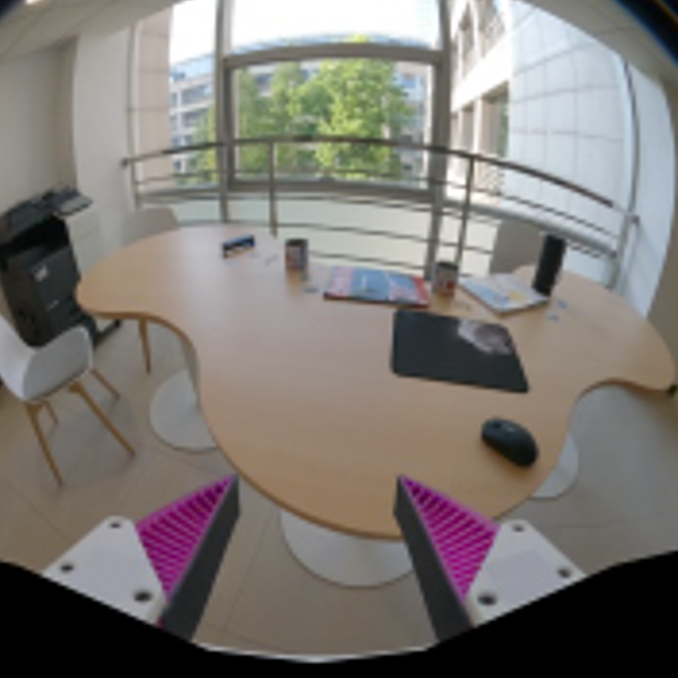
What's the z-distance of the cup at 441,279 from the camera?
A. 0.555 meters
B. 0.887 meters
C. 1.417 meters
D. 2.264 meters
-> B. 0.887 meters
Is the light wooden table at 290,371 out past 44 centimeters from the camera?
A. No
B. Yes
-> B. Yes
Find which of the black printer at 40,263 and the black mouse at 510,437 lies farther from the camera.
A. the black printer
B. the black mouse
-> A. the black printer
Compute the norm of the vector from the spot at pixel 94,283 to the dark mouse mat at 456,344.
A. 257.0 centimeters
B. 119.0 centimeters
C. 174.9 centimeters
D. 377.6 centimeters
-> B. 119.0 centimeters
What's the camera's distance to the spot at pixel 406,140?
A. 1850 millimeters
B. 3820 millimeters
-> A. 1850 millimeters
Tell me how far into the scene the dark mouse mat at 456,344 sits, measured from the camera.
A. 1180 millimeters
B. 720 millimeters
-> B. 720 millimeters
